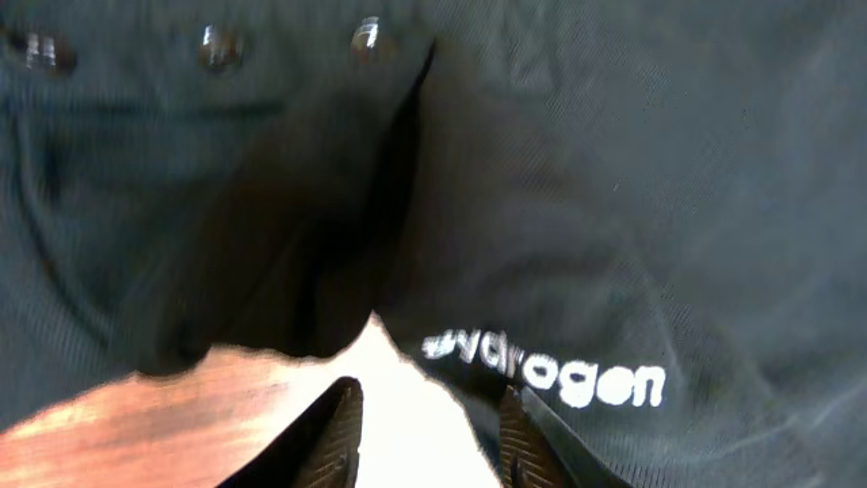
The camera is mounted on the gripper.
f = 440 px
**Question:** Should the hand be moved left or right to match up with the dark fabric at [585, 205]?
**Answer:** right

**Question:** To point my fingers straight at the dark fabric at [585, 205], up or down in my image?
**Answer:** up

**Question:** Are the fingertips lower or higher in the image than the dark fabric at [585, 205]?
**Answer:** lower

